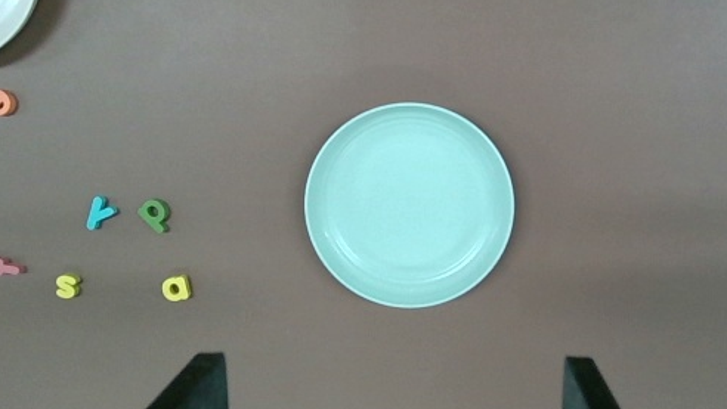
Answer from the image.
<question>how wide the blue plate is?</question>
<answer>19.9 centimetres</answer>
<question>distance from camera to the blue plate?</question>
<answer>56.1 centimetres</answer>
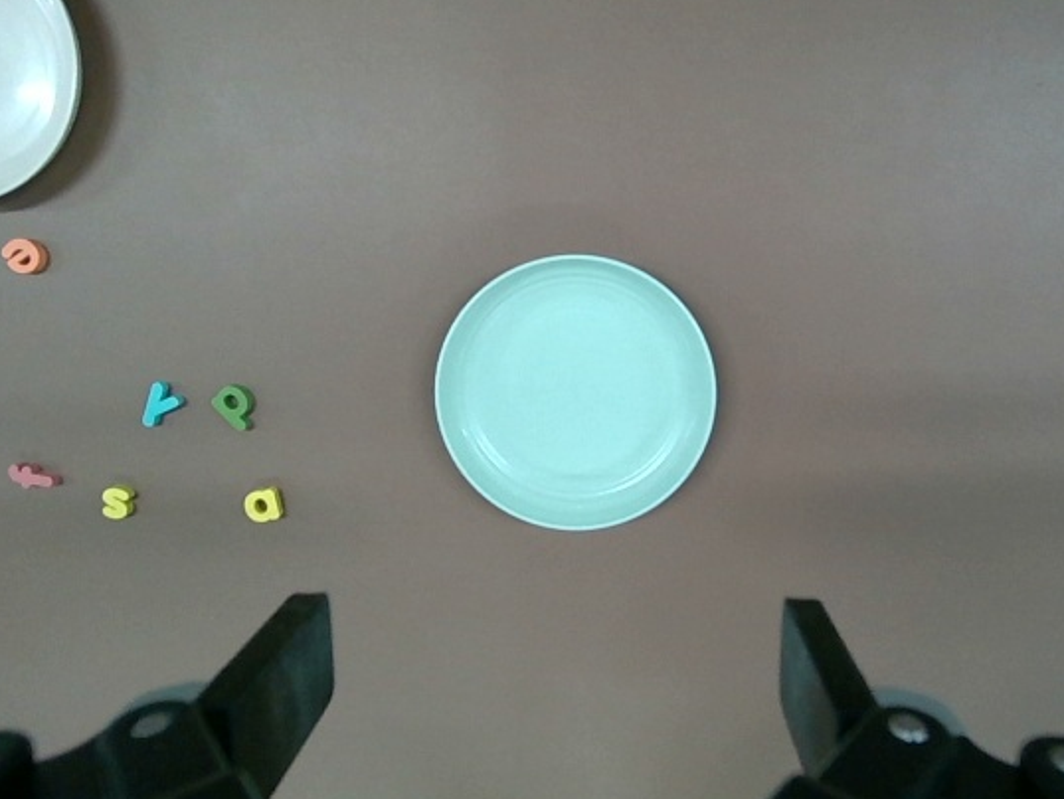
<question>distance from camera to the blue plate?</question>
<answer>55.9 centimetres</answer>
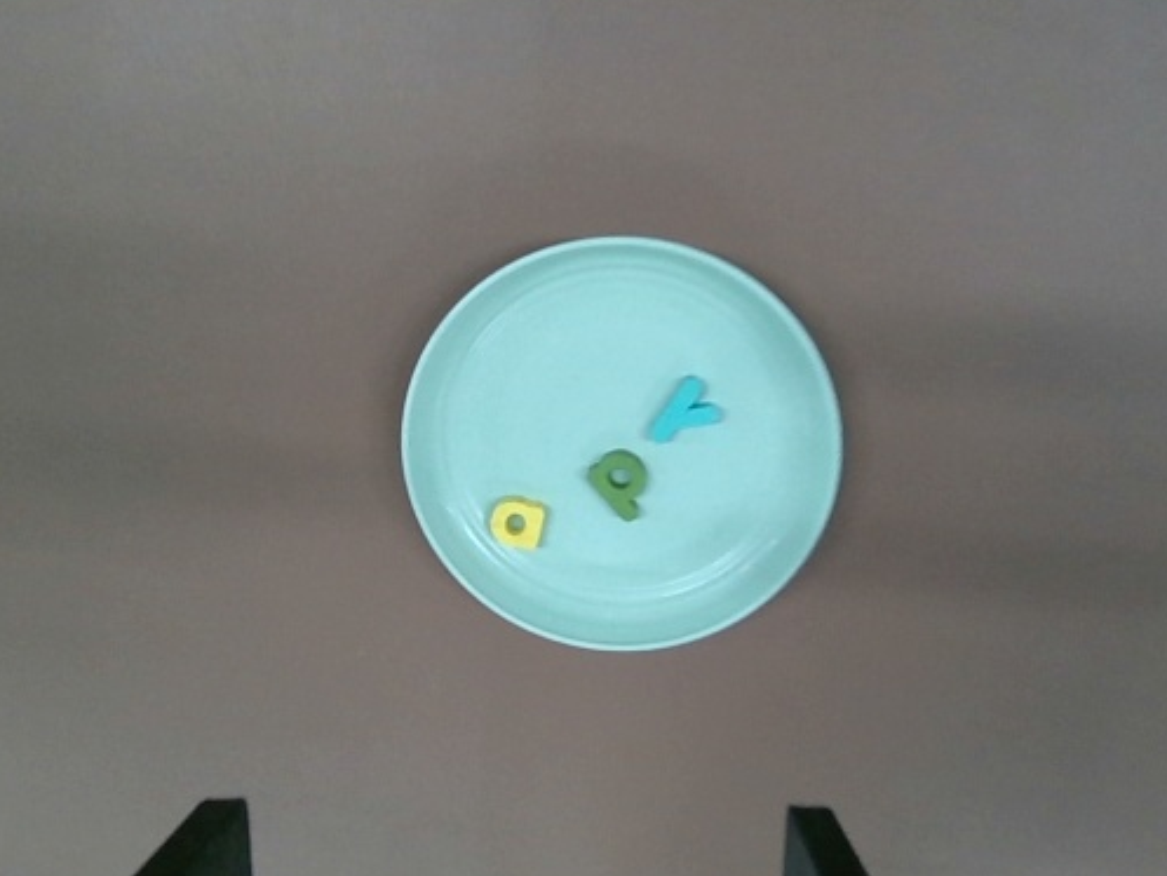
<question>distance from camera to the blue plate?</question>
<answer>41.5 centimetres</answer>
